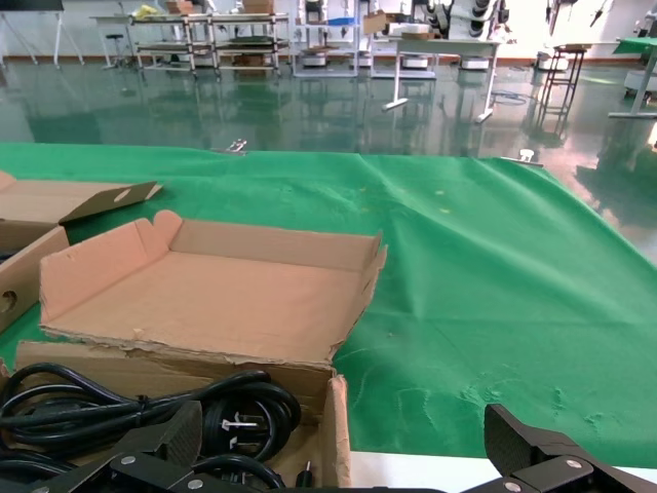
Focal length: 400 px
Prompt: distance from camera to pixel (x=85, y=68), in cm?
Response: It's roughly 562.7 cm from the lens.

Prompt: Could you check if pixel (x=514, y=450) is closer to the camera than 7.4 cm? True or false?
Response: False.

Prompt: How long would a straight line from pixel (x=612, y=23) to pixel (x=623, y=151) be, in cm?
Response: approx 256.3 cm

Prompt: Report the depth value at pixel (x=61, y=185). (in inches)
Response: About 24.2 in from the camera.

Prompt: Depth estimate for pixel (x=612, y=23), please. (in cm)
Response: Close to 429.8 cm.

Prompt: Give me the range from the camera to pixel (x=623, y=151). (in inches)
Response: Maybe 108.1 in.

